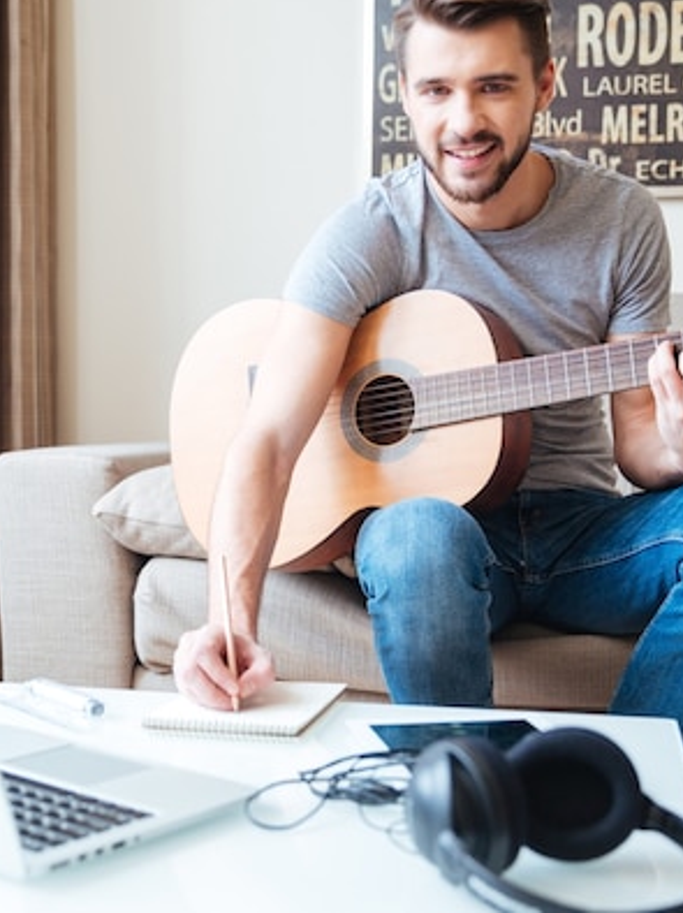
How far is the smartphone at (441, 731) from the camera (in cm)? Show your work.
Opposite edges: (375, 735), (537, 730)
Real size across the view ≈ 12.0 cm
Size in pixels = √((537 - 375)² + (735 - 730)²) = 162 px
Focal length ≈ 1350 px
Distance = focal length · real size / size in pixels = 1350 · 12.0 / 162 = 100.0 cm
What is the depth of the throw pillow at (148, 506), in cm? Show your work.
Opposite edges: (163, 464), (200, 560)
Real size across the view ≈ 14.4 cm
Size in pixels = √((200 - 163)² + (560 - 464)²) = 103 px
Distance = focal length · real size / size in pixels = 1350 · 14.4 / 103 = 188.7 cm
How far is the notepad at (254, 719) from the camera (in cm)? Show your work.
Opposite edges: (149, 710), (327, 710)
Real size across the view ≈ 13.8 cm
Size in pixels = 327 - 149 = 178 px
Distance = focal length · real size / size in pixels = 1350 · 13.8 / 178 = 104.7 cm
